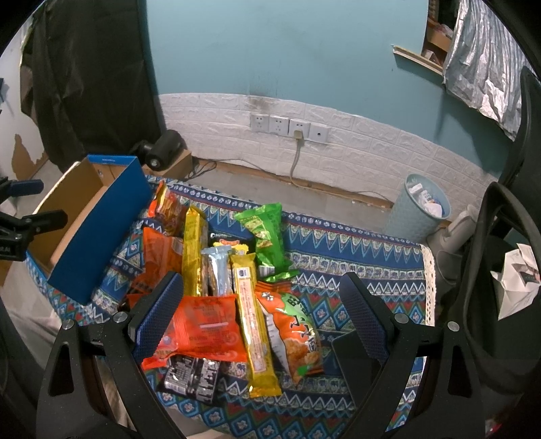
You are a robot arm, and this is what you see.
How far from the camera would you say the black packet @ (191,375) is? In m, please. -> The black packet @ (191,375) sits 0.202 m from the camera.
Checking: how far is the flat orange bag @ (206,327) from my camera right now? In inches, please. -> The flat orange bag @ (206,327) lies at roughly 9.0 in from the camera.
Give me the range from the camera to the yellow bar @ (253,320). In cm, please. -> The yellow bar @ (253,320) sits 25.8 cm from the camera.
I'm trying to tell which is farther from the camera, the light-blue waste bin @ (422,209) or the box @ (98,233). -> Of the pair the light-blue waste bin @ (422,209) and the box @ (98,233), the one farther out is the light-blue waste bin.
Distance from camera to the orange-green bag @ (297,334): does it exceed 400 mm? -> nope
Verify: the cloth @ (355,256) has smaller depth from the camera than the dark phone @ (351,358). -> nope
